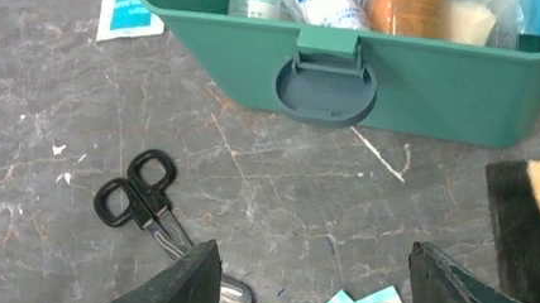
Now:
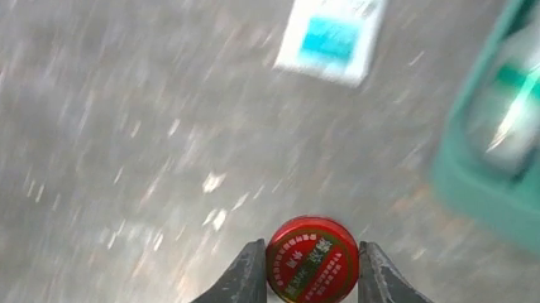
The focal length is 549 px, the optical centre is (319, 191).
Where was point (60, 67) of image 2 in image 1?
out of view
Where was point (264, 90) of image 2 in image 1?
[91, 62]
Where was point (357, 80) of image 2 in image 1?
[160, 30]
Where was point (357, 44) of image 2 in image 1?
hidden
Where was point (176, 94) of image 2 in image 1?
[21, 88]
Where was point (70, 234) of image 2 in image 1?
out of view
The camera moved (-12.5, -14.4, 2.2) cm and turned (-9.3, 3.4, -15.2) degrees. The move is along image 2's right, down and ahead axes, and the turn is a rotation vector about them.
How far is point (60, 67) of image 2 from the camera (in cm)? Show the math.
In image 1: out of view, so can't triangulate
Estimated depth ~ 38.3 cm
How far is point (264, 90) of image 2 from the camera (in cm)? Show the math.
In image 1: (91, 62)
Lens distortion: small
Without the rotation = (91, 62) rotated by (9.3, -3.4, 15.2) degrees = (95, -107)
Disparity in y = -107 - 90 = -197 px
Pixels from centre = -107 - 191 = -298 px
Depth = (focal length * move down - pixels from centre * move ahead) / disparity = (549 * (-14.4) - (-298) * 2.2) / (-197) = (-7905.6 - (-655.6)) / (-197) = -7250 / (-197) = 36.8 cm
